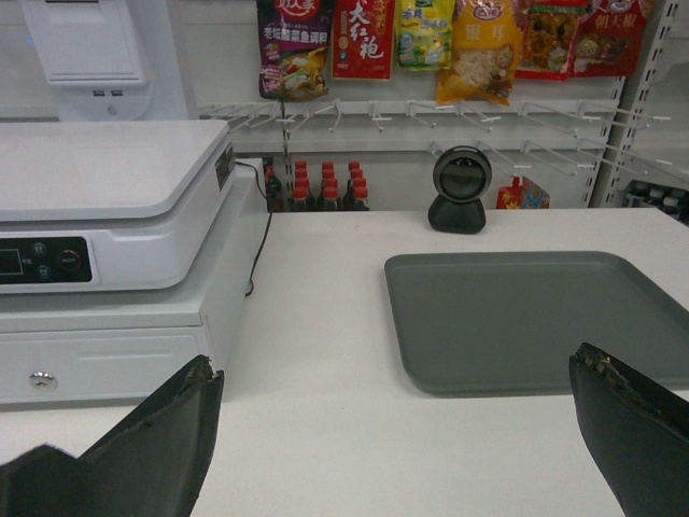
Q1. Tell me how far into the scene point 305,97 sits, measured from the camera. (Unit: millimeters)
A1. ~1052mm

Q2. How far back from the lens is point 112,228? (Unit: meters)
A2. ~0.323m

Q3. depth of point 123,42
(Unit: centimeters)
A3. ~54.1cm

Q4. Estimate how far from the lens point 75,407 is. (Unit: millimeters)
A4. ~397mm

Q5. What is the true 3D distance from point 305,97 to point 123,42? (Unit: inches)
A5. ~21.8in

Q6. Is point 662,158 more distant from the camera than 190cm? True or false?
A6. false

